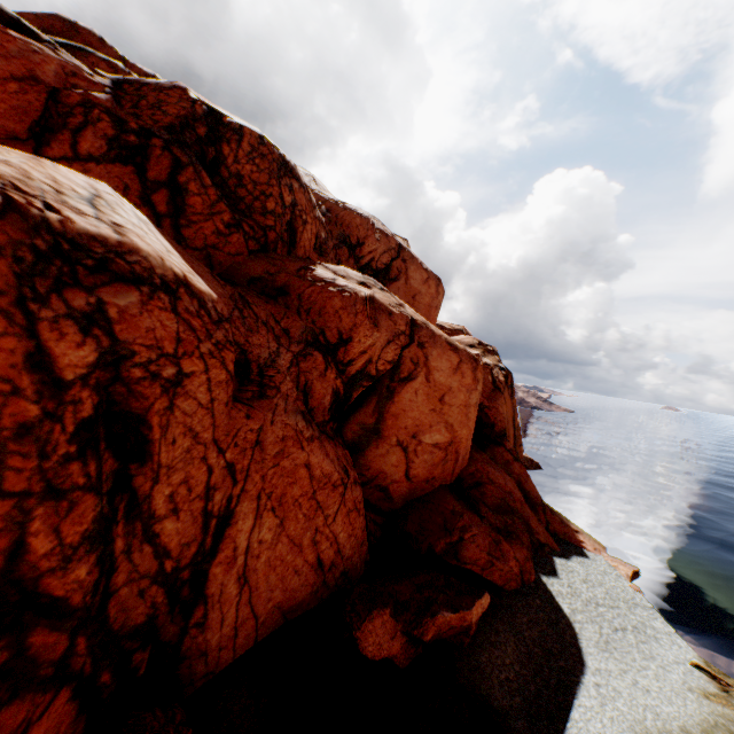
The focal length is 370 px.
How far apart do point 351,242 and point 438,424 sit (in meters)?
16.8

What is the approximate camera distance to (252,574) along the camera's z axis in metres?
11.4

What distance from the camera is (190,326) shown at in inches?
352

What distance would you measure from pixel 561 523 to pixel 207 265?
30.2 m

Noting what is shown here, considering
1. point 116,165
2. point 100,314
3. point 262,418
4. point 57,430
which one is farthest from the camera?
point 116,165

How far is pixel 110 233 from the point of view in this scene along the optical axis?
7324 mm

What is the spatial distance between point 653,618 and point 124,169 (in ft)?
110

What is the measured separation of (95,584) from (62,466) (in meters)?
2.47

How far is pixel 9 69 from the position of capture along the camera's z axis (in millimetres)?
12422

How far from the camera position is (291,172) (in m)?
20.1

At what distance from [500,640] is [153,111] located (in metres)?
25.5

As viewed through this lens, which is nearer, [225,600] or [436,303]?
[225,600]

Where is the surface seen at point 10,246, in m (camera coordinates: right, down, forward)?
(-5.55, -1.89, 5.72)

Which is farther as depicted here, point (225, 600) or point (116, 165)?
point (116, 165)

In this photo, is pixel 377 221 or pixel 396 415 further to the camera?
pixel 377 221

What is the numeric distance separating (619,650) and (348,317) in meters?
19.2

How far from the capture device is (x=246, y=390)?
506 inches

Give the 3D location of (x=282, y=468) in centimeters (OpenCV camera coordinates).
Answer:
(-285, 344, 1242)

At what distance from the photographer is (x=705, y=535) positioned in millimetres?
35000

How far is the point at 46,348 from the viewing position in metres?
5.91

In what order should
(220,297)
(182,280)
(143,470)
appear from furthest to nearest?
(220,297) → (182,280) → (143,470)

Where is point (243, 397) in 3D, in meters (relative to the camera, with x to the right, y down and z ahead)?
(-4.25, 1.05, 12.65)

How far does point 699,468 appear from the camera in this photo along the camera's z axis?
223 ft
